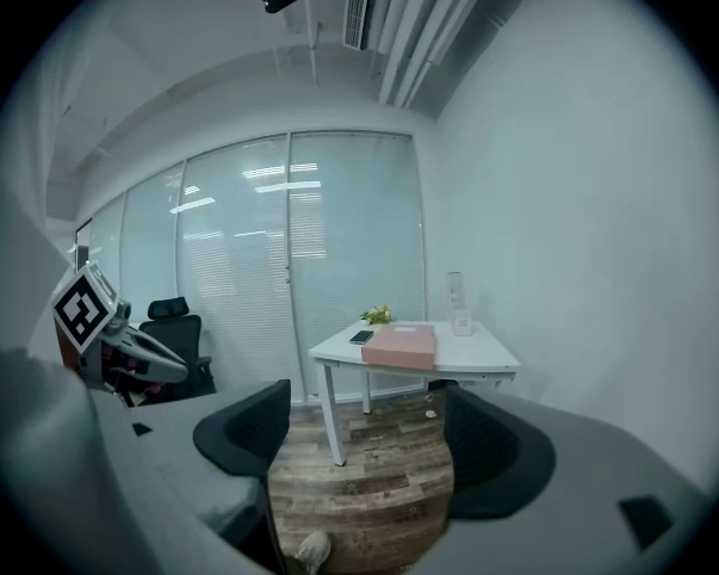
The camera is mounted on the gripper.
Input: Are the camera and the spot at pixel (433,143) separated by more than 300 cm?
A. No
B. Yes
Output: A
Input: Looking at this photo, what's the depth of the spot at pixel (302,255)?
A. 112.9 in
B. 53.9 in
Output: B
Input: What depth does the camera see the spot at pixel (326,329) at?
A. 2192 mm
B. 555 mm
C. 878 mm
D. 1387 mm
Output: D
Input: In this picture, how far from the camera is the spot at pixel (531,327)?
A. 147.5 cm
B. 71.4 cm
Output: B
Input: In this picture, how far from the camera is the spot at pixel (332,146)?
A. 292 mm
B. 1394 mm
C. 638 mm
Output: B
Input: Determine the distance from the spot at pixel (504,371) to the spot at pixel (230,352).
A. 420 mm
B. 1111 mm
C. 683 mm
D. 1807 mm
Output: D
